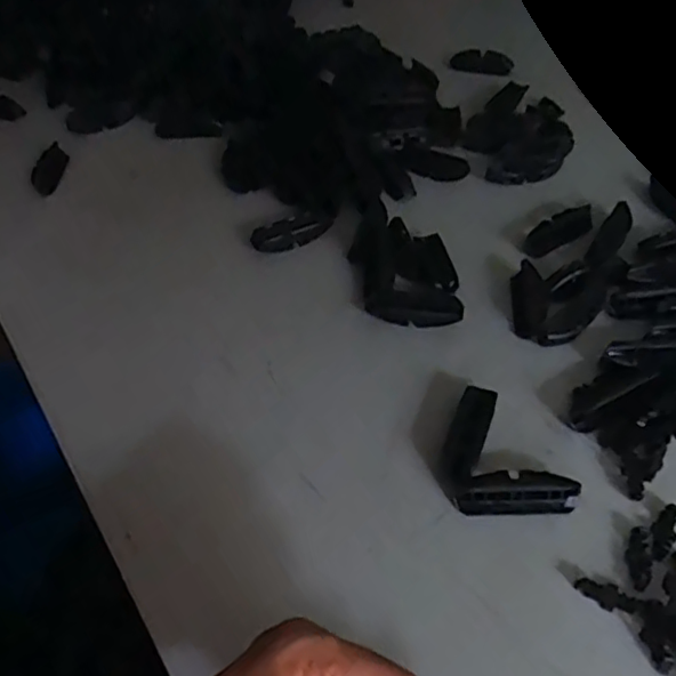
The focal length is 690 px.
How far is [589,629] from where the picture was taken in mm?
358

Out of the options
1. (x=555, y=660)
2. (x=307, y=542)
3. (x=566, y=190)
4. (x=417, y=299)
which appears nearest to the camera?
(x=555, y=660)

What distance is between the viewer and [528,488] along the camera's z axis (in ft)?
1.322

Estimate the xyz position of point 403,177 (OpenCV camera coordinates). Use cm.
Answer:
(6.1, -14.9, 64.0)

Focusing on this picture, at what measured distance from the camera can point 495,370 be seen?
483 mm

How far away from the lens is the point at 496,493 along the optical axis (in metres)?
0.407

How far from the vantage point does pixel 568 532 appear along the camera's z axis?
1.299ft

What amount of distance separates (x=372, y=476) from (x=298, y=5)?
0.727 m

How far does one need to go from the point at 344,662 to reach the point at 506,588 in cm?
15.8

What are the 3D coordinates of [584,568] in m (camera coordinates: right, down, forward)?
(0.136, 0.127, 0.381)

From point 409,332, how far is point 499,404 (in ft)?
0.298

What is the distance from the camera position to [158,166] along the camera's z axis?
0.717m

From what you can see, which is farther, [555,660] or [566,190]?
[566,190]

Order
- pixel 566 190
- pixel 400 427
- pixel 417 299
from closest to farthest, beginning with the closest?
1. pixel 400 427
2. pixel 417 299
3. pixel 566 190

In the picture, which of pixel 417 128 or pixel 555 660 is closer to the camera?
pixel 555 660

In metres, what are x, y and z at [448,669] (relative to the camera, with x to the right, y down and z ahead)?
(0.054, 0.164, 0.340)

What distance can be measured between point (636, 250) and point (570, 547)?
27.7 cm

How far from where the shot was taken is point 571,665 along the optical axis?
34.7cm

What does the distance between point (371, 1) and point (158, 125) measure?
1.499ft

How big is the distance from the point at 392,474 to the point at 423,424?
1.70 inches

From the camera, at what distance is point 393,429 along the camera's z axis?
1.488 feet

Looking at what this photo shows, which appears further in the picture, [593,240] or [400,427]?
[593,240]

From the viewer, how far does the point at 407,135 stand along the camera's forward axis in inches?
26.56
